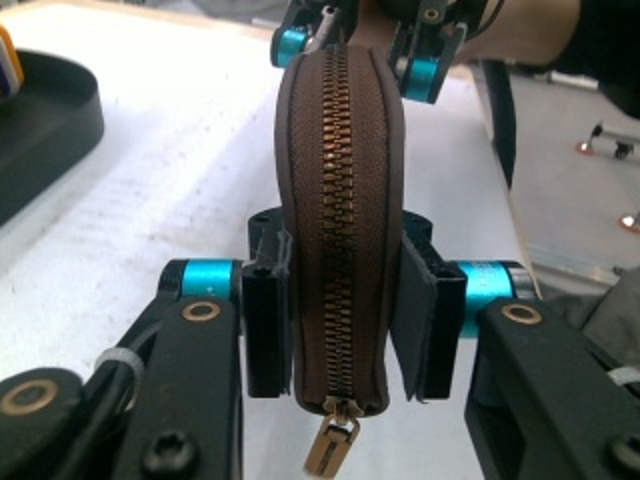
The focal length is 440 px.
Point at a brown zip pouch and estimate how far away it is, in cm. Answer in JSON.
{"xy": [341, 113], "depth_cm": 8.7}
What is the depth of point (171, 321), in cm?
7.0
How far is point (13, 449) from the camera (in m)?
0.049
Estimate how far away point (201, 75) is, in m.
0.404
